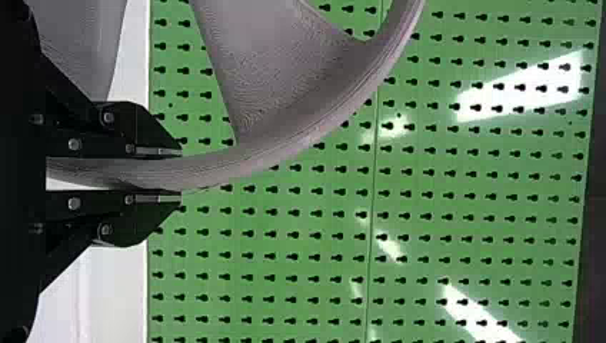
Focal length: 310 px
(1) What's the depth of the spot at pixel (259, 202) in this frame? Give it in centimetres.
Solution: roughly 68.2 centimetres
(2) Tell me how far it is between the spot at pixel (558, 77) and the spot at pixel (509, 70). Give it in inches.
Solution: roughly 4.6 inches
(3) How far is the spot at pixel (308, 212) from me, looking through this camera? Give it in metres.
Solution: roughly 0.687 metres
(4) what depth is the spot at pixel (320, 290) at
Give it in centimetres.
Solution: roughly 69.7 centimetres
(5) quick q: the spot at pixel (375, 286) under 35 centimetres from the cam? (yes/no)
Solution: no
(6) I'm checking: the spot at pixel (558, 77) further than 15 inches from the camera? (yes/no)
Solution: yes
